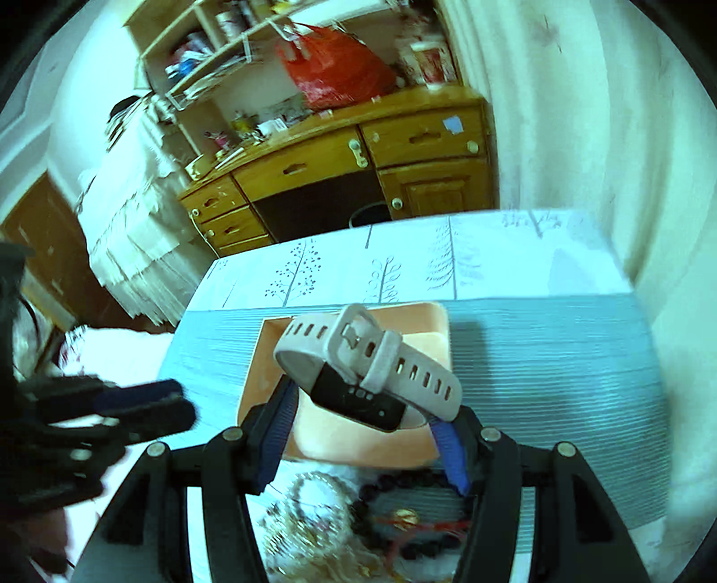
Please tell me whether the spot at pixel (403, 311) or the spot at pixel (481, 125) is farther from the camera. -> the spot at pixel (481, 125)
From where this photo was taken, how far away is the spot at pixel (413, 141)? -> about 64.1 centimetres
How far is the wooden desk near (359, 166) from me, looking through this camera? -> about 73.7 centimetres
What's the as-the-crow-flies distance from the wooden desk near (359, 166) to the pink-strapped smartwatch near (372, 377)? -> about 79.1 centimetres
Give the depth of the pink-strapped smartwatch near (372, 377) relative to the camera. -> about 8.1 centimetres
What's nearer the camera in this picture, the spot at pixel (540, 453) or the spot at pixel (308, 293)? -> the spot at pixel (540, 453)
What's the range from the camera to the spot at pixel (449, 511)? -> about 15.3 centimetres
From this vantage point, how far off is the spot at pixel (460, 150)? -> about 62.8 centimetres
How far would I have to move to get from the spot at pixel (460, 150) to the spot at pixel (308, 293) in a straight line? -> about 61.0 centimetres
